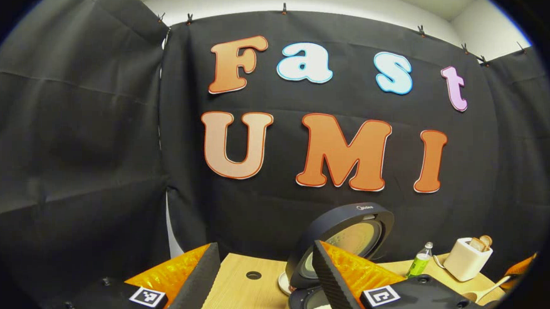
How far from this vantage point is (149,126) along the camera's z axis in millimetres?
805

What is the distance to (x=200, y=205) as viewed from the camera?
97.1 cm

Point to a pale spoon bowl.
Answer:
(478, 294)

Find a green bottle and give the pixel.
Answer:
(418,260)

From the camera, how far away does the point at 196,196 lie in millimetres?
959

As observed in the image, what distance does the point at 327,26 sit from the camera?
0.765 m

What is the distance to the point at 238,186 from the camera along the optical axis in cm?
85.4

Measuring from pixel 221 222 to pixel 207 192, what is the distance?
184 mm

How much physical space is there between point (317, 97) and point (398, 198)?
1.956 ft

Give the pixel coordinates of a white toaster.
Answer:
(463, 257)

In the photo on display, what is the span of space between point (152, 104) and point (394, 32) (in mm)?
1318

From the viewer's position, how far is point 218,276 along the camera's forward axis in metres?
0.583

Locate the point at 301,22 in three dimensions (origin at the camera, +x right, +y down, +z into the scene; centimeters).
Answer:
(14.7, -74.5, 78.4)

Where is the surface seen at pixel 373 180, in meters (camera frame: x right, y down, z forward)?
(0.400, 0.116, 0.739)

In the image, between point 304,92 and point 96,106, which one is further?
point 304,92

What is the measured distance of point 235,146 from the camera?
2.746ft

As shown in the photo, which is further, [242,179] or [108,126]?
[242,179]

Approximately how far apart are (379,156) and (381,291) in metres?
0.771

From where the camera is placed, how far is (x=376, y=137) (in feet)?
2.407

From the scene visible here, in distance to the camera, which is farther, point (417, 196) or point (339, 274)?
point (417, 196)
